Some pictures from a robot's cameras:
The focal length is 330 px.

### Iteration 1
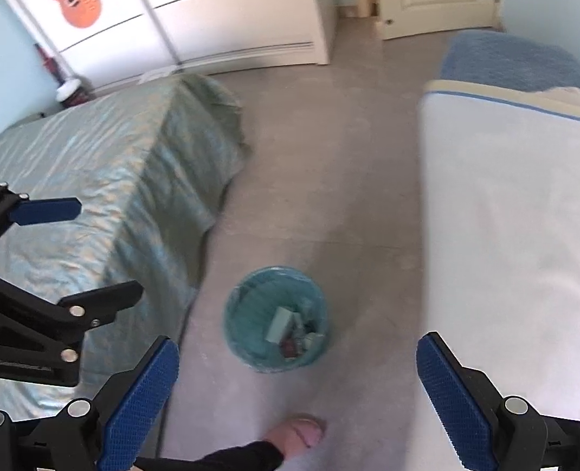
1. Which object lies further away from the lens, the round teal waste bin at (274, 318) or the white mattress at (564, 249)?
Comparing the white mattress at (564, 249) and the round teal waste bin at (274, 318), the more distant object is the round teal waste bin.
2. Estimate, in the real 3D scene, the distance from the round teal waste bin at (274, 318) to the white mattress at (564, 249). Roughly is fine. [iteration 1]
As the crow flies, the round teal waste bin at (274, 318) to the white mattress at (564, 249) is 31 inches.
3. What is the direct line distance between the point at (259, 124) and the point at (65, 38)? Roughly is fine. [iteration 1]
Measured in 3D, the distance from the point at (259, 124) to the point at (65, 38) is 53 inches.

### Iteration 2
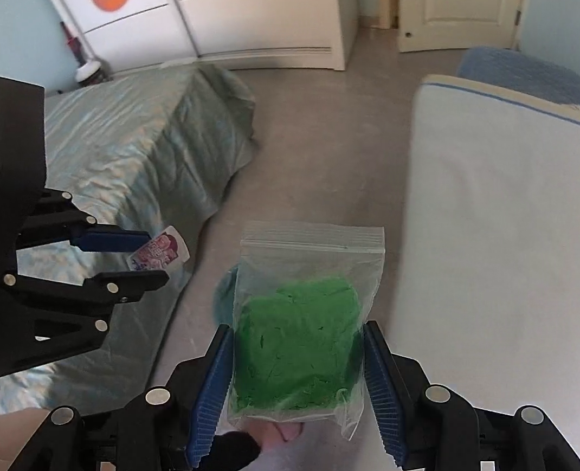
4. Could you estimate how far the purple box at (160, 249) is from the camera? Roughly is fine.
The depth of the purple box at (160, 249) is 8 inches.
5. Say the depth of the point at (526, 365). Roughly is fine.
The estimated depth of the point at (526, 365) from the camera is 6 inches.
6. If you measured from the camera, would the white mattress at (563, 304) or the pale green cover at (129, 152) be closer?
Looking at the white mattress at (563, 304) and the pale green cover at (129, 152), what sits nearer the lens is the white mattress.
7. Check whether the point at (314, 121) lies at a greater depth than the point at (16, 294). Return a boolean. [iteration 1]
True
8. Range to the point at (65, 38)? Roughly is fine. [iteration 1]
The range from the camera to the point at (65, 38) is 52 inches.
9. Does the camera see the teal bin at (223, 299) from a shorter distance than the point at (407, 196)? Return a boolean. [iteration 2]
False
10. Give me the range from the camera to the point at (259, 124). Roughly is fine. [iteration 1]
Along the camera's viewing axis, the point at (259, 124) is 53 inches out.
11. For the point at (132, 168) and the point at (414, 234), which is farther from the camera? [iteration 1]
Of the point at (132, 168) and the point at (414, 234), the more remote from the camera is the point at (414, 234).
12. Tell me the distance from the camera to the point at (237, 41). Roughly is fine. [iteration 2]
The distance from the camera to the point at (237, 41) is 59 inches.
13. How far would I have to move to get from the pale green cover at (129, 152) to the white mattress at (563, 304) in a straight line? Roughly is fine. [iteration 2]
The distance of the pale green cover at (129, 152) from the white mattress at (563, 304) is about 35 inches.
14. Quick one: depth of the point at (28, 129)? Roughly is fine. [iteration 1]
The estimated depth of the point at (28, 129) from the camera is 44 inches.
